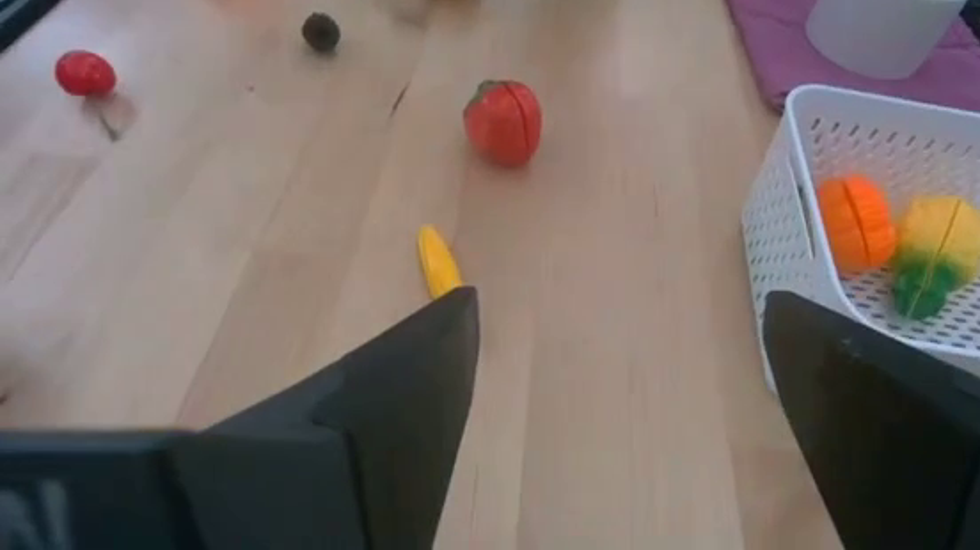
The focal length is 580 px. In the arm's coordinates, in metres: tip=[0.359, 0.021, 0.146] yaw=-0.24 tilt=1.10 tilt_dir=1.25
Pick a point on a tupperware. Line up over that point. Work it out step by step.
Tupperware: at (822, 316)
Where the gripper would land: (531, 543)
Offset right in the image ≈ 0.028 m
Offset up in the image ≈ -0.009 m (as if seen from straight overhead; perspective puts the point's pixel above the landing spot)
Image right, in the arm's axes = (cos(yaw), sin(yaw)) = (cos(-0.24), sin(-0.24)) = (0.971, -0.238)
Image up, in the arm's axes = (-sin(yaw), cos(yaw)) = (0.238, 0.971)
Move = offset right × image right + offset up × image up = 0.028 × (0.971, -0.238) + (-0.009) × (0.238, 0.971) = (0.025, -0.015) m
New position = tip + move = (0.359, 0.021) + (0.025, -0.015) = (0.384, 0.006) m
Length of the move = √(0.025² + (-0.015)²) = 0.029 m
Lined up before the move (within 0.02 m)? 0.029 ≥ 0.02, so no
